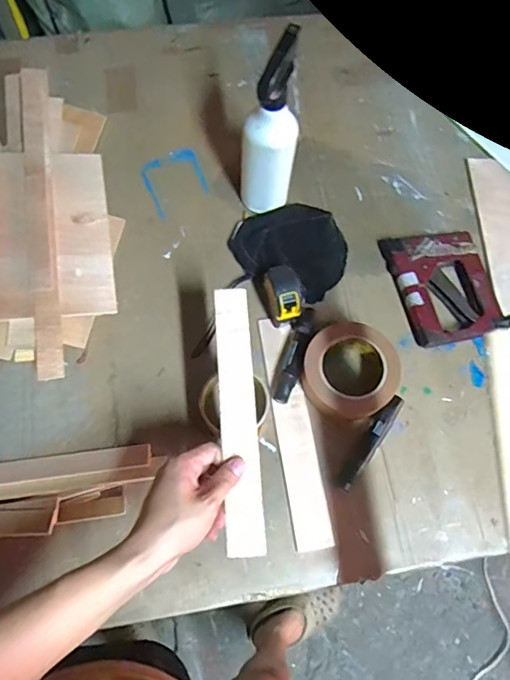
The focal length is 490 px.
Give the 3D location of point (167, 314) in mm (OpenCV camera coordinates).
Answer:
(-118, -34, 659)

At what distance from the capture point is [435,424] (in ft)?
2.037

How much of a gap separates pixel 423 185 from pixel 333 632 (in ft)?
3.511

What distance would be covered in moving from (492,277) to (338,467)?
0.362m

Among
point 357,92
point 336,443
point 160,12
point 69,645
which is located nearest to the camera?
point 69,645

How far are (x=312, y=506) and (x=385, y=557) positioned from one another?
0.097 metres

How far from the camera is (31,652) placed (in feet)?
1.149

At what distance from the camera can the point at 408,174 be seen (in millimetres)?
760

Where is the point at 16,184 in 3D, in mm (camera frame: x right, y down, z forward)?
(-316, -207, 646)

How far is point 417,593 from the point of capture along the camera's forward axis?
124.2 centimetres

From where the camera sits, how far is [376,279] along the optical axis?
687mm

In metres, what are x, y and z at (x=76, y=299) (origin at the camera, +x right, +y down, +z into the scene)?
(-0.226, -0.051, 0.617)

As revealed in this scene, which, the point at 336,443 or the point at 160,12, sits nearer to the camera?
the point at 336,443

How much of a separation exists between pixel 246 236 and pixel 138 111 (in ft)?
0.992

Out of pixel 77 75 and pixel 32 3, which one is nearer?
pixel 77 75

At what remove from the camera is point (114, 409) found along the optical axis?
61.0 cm

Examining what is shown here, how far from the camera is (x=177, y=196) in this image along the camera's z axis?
0.725 meters

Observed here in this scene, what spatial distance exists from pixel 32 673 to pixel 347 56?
0.935m

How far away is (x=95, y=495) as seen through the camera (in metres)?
0.567

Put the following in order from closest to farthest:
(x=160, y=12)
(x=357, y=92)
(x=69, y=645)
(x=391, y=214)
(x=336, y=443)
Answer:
(x=69, y=645) → (x=336, y=443) → (x=391, y=214) → (x=357, y=92) → (x=160, y=12)

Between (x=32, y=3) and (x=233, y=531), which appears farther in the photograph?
(x=32, y=3)

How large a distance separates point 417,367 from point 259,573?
1.060 ft

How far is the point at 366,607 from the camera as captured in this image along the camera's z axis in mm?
1227
